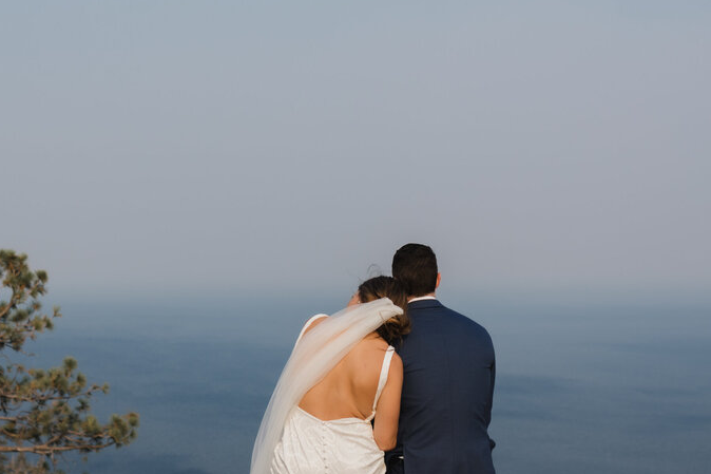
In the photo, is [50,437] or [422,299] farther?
[50,437]

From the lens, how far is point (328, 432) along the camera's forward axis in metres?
5.08

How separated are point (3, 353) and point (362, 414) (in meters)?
15.9

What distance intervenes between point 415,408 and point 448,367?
31 centimetres

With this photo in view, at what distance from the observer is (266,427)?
17.5 ft

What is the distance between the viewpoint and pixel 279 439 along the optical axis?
5.23 metres

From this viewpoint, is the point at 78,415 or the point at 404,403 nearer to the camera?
the point at 404,403

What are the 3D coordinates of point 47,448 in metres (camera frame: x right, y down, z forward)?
(-6.63, 4.57, 18.51)

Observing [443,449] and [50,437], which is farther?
[50,437]

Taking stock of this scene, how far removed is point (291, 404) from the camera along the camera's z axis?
518 centimetres

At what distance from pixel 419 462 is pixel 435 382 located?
0.47 meters

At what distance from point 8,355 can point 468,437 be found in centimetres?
1646

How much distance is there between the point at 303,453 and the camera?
507 centimetres

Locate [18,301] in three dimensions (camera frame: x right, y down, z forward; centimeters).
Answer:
(-739, 144, 1875)

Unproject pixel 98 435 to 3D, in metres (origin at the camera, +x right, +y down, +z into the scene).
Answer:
(-5.56, 4.31, 18.60)

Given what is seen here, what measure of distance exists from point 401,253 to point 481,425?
3.77 feet

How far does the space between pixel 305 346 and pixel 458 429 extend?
40.2 inches

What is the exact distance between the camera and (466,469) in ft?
16.6

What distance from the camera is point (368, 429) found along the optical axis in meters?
5.14

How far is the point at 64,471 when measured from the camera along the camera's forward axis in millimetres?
18751

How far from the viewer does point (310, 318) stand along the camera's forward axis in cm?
533
